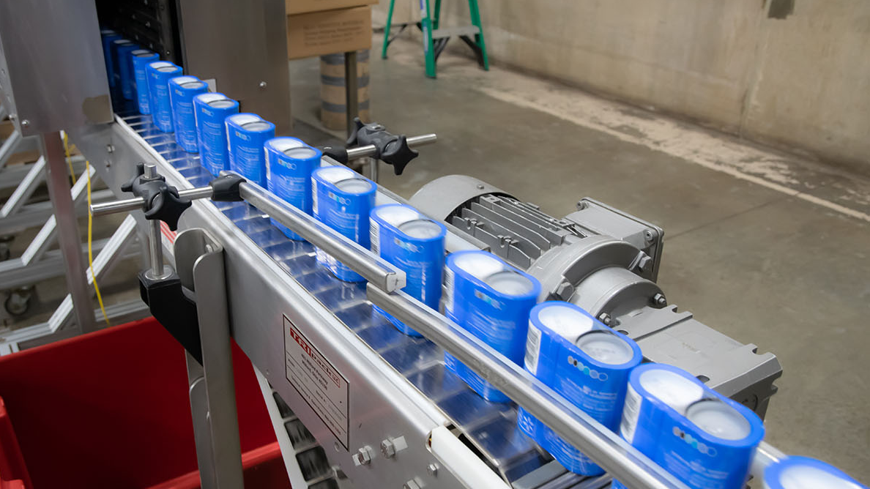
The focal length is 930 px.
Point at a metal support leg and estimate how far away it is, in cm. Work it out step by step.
Location: (67, 229)
Edges: (48, 132), (86, 330)
Size in pixels = √((86 - 48)² + (330 - 132)²) = 202 px
Actual size ≈ 34.7 cm
Distance from the camera = focal length · actual size / size in pixels = 930 · 34.7 / 202 = 159.8 cm
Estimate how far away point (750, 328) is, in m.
1.976
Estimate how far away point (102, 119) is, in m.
1.310
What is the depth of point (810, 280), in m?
2.167
